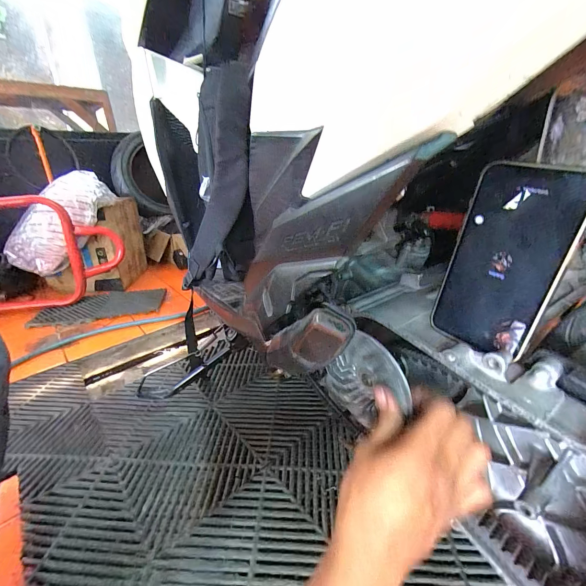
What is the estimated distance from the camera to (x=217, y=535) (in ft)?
1.524

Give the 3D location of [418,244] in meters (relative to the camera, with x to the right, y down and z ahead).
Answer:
(0.173, -0.068, 0.411)

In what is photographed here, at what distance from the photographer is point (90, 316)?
1.032m

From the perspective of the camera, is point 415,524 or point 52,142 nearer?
point 415,524

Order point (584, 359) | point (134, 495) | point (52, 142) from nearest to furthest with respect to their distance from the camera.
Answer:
point (584, 359) < point (134, 495) < point (52, 142)

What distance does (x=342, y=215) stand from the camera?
0.688 ft

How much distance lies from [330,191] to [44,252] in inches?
44.82

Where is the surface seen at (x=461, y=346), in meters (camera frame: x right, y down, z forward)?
(0.135, 0.042, 0.242)

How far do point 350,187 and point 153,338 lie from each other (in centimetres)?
92.7

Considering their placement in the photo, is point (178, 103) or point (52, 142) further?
point (52, 142)

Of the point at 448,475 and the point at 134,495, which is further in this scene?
the point at 134,495

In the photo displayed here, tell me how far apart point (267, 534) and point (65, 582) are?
0.263 m

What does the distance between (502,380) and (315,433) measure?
46.1 cm

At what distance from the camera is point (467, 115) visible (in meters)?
0.141

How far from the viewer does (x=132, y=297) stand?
118.3 cm

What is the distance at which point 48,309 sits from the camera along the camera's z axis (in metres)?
1.037

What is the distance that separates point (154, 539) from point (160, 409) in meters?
0.255

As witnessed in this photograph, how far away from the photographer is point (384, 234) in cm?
44.1

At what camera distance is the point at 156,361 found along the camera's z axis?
0.869 meters

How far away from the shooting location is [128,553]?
1.469 feet

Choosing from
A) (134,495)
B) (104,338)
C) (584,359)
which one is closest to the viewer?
(584,359)

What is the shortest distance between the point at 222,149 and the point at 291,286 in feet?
1.292

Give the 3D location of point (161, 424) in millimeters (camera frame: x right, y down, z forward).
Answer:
(-274, 272, 646)
